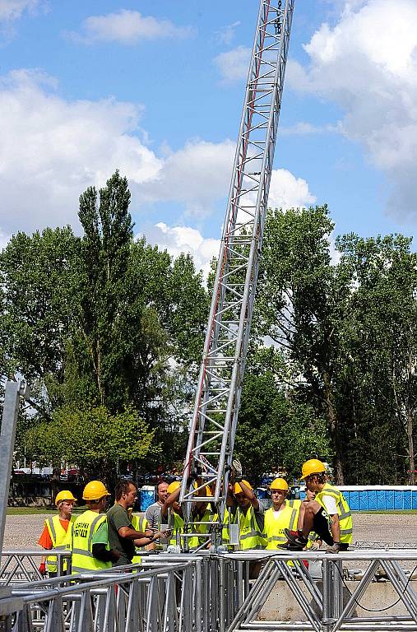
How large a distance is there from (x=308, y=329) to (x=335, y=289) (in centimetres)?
314

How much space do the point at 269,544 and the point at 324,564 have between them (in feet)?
5.92

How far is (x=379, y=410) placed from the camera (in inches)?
2475

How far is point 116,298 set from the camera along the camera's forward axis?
52.2 meters

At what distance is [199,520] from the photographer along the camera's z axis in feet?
48.5

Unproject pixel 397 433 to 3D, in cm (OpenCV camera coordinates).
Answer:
(1232, 764, 6338)

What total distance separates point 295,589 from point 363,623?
1.06m

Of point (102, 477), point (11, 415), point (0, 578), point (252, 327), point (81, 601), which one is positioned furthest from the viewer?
point (252, 327)

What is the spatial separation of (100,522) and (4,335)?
55.9 meters

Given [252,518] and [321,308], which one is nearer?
[252,518]

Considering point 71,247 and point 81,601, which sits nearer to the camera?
point 81,601

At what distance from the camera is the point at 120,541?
31.6ft

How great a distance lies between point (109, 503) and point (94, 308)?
10.3 meters

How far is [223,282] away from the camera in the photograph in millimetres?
19641

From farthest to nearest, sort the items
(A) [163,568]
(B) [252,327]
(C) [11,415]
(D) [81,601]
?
(B) [252,327], (A) [163,568], (D) [81,601], (C) [11,415]

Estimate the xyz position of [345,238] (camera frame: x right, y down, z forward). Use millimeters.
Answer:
(8737, -4944, 61875)

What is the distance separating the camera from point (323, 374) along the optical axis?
206 feet

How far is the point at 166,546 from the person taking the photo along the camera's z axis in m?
13.5

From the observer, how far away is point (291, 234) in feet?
199

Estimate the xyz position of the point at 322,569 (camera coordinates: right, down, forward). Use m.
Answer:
(1.32, 2.93, 11.27)

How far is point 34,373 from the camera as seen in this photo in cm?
6462

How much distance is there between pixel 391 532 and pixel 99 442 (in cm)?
2091

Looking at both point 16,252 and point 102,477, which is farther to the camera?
point 16,252
